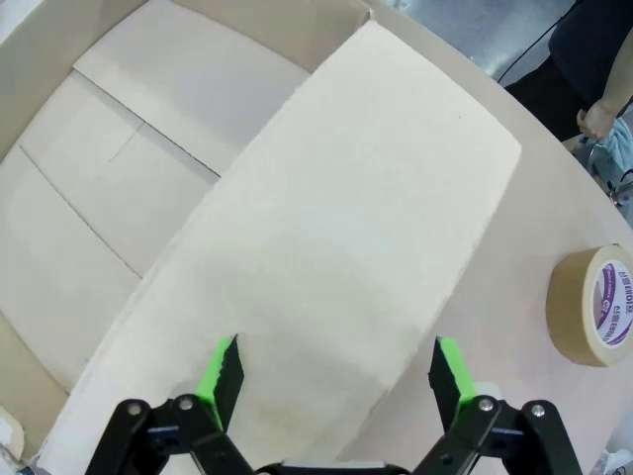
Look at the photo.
Which lies at the greater depth: point (480, 194) or point (503, 416)?
Probably point (480, 194).
Can you tell how far point (13, 206) is from the camera? Report lengths in centimeters.
I'd estimate 24.0 cm.
What's the range from the camera to point (347, 225)? Report lengths in centimeters.
16.1 cm from the camera.
ok so point (498, 407) and point (224, 351), which one is further away from the camera in this shot
Probably point (224, 351).
Any idea how far point (224, 351) is from point (498, 407)? Report lengths in centimeters.
Roughly 9.7 cm in a straight line.
At what distance from the camera does point (161, 219) appear? Report lengths in centimeters.
Point (161, 219) sits about 25.5 cm away.
